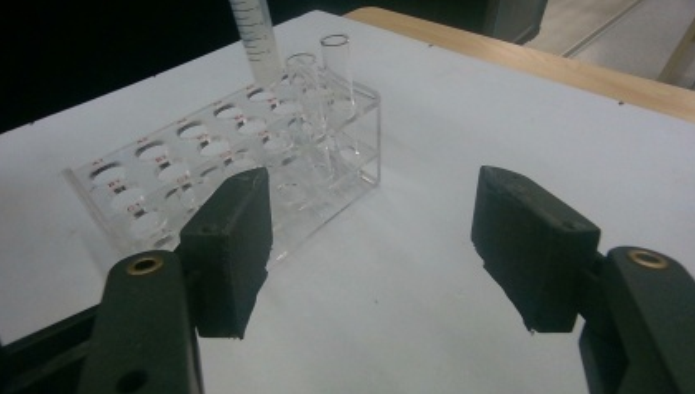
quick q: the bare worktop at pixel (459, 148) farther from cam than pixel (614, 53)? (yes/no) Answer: No
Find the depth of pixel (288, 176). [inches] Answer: 7.7 in
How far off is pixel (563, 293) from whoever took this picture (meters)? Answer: 0.074 m
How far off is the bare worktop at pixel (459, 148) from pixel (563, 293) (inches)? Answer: 8.7 in
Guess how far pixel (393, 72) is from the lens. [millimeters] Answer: 376 mm
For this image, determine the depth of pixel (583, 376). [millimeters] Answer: 164 mm
